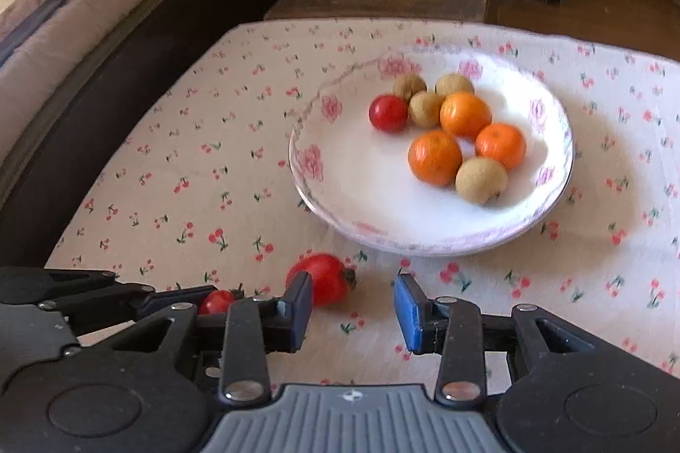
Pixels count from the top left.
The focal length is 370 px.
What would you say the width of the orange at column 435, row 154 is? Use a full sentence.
Edge to edge, the orange at column 435, row 154 spans 3.3 cm.

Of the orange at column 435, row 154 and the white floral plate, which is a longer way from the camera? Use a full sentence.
Depth comparison of the orange at column 435, row 154 and the white floral plate: the farther is the white floral plate.

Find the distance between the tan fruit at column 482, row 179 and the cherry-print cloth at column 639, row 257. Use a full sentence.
The 3D distance between the tan fruit at column 482, row 179 and the cherry-print cloth at column 639, row 257 comes to 11.8 cm.

